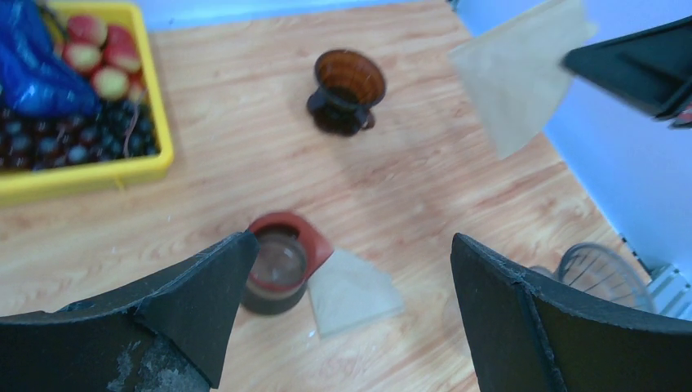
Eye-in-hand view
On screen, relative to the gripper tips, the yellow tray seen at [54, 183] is higher.
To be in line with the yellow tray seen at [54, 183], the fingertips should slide 29.7 cm left.
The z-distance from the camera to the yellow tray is 34.8 cm.
